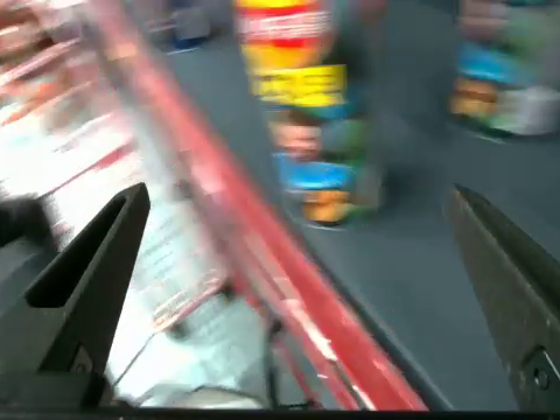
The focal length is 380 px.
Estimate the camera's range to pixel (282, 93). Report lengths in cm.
17.4 cm
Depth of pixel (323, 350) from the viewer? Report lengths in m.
0.250 m
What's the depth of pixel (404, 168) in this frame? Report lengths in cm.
30.4 cm
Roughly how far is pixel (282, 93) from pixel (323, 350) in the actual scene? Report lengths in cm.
16.6 cm
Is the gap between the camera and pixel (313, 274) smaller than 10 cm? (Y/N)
N
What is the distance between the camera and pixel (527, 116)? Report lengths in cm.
27.3 cm
